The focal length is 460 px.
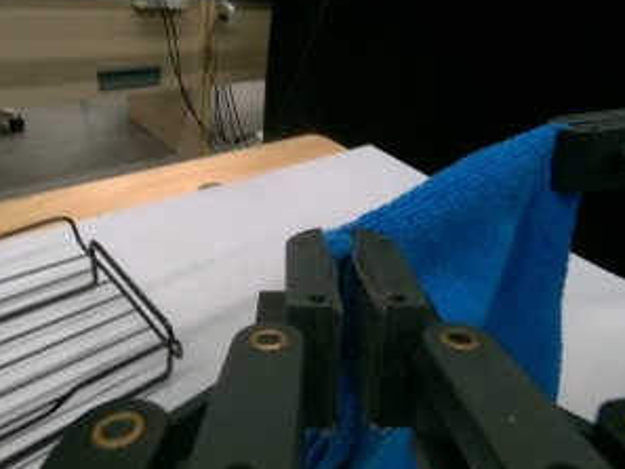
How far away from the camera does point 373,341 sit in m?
0.080

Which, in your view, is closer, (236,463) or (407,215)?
(236,463)

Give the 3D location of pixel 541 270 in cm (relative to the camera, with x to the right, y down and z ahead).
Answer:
(8.9, 1.4, 18.2)

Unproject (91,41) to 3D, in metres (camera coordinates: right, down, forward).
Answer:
(-0.642, -0.563, 1.300)

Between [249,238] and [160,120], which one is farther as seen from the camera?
[160,120]

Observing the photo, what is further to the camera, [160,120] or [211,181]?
[160,120]

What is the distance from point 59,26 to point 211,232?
1144mm

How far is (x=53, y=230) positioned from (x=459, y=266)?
36.6 cm

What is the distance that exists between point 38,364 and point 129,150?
1.700m

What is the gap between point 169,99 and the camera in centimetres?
177.3

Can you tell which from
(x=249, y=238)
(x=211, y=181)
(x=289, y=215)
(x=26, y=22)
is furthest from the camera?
(x=26, y=22)

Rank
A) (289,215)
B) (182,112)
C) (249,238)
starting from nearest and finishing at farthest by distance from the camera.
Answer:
1. (249,238)
2. (289,215)
3. (182,112)

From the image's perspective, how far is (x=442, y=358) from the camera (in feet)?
0.217

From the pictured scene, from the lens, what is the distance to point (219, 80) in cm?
164.5

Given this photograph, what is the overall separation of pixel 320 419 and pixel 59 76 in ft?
4.913

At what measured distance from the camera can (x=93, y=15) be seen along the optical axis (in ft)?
4.162

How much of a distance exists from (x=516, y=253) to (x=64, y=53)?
1441 mm

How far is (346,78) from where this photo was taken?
156.6cm

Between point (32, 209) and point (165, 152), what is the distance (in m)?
1.498

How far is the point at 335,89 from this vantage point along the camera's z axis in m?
1.564

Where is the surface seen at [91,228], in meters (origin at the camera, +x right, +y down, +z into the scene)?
(-0.200, -0.006, 0.403)

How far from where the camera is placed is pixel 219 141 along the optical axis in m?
1.813

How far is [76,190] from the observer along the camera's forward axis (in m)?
0.480
